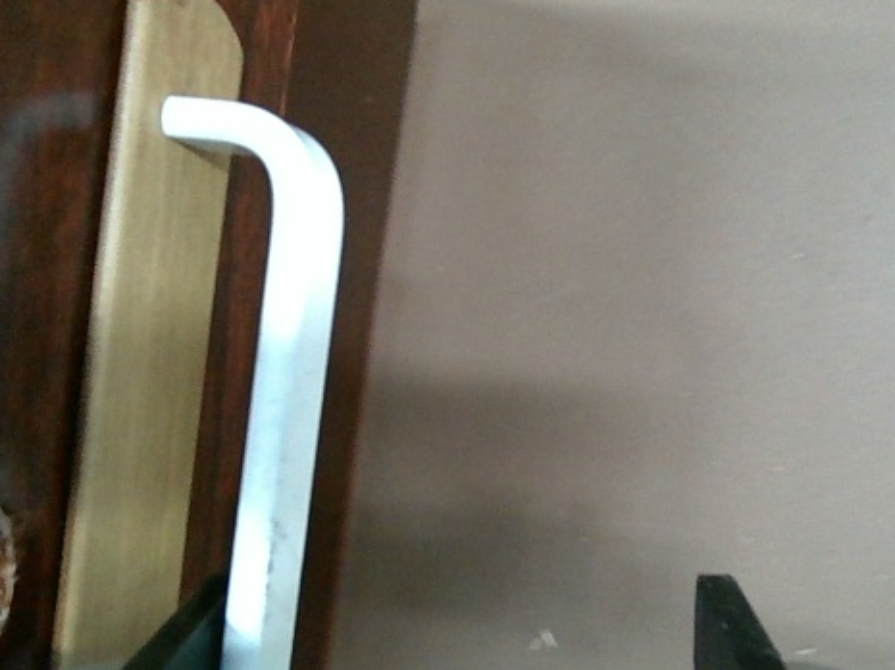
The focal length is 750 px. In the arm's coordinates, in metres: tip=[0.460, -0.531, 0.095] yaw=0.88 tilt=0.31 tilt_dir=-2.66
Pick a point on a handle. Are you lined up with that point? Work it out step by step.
Handle: at (308, 206)
Where the gripper would land: (577, 512)
Error right in the picture ≈ -0.016 m
Error up in the picture ≈ 0.084 m
Picture right, in the arm's axes = (cos(yaw), sin(yaw)) = (cos(0.88), sin(0.88)) = (0.637, 0.771)
Picture up, in the arm's axes = (-sin(yaw), cos(yaw)) = (-0.771, 0.637)
Move = error right · picture right + error up · picture up = -0.016 · (0.637, 0.771) + 0.084 · (-0.771, 0.637) = (-0.075, 0.041) m
Target = tip + move = (0.460, -0.531) + (-0.075, 0.041) = (0.385, -0.490) m
Length of the move = √((-0.075)² + 0.041²) = 0.085 m
Lined up (within 0.02 m)? 0.085 ≥ 0.02, so no
